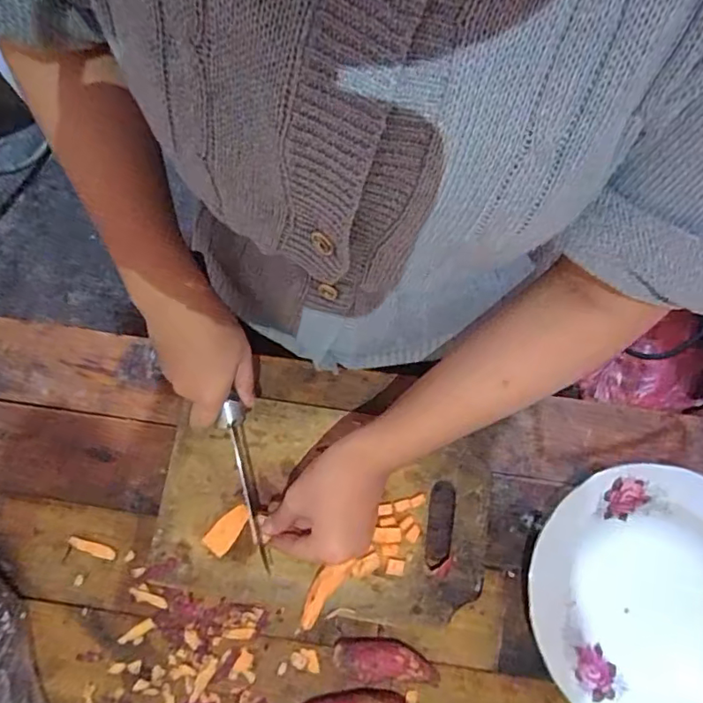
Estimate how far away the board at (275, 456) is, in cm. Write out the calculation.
Edges: (163, 484), (485, 549)
Actual size ≈ 30.3 cm
Apparent size = √((485 − 163)² + (549 − 484)²) = 328 px
Focal length ≈ 530 px
Distance = focal length × actual size ÷ apparent size = 530 × 30.3 ÷ 328 = 49.0 cm
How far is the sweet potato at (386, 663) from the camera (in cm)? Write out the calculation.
Edges: (333, 662), (431, 663)
Actual size ≈ 8.4 cm
Apparent size = √((431 − 333)² + (663 − 662)²) = 98 px
Distance = focal length × actual size ÷ apparent size = 530 × 8.4 ÷ 98 = 45.4 cm
